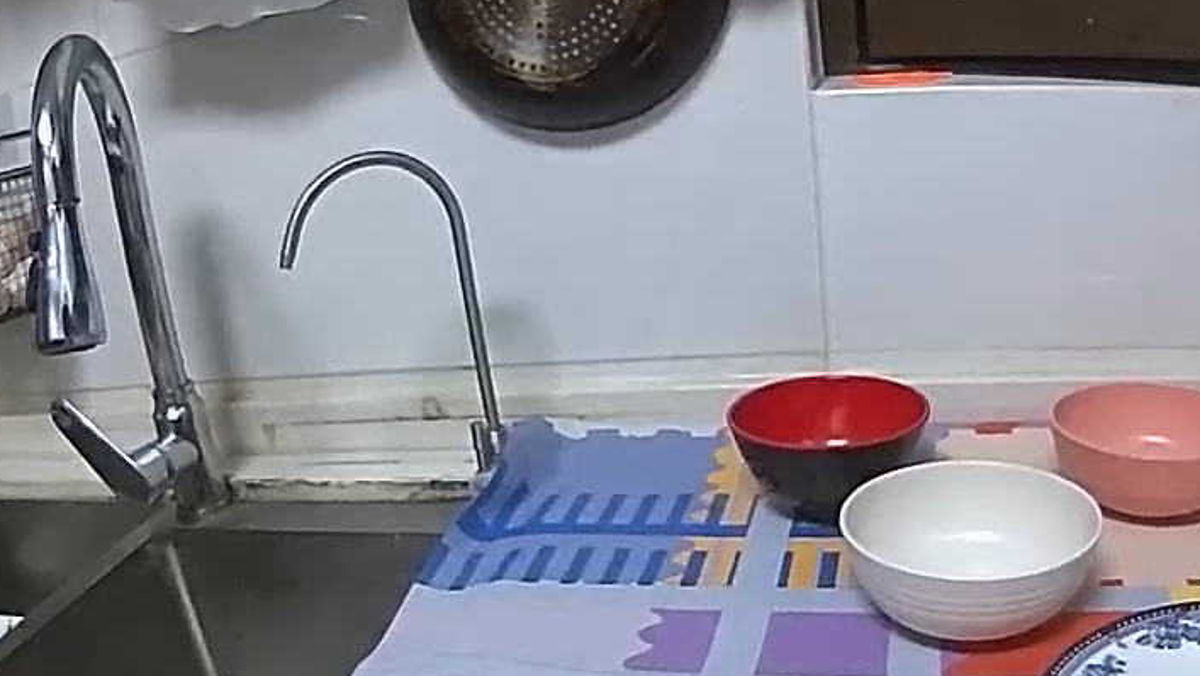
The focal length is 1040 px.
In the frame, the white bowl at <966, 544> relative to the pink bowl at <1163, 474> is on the left.
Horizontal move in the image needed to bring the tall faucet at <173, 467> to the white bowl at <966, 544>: right.
